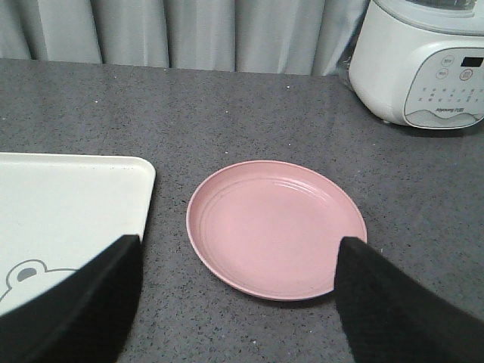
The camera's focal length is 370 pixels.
In this image, the pink plate at column 276, row 228 sits on the gripper's right.
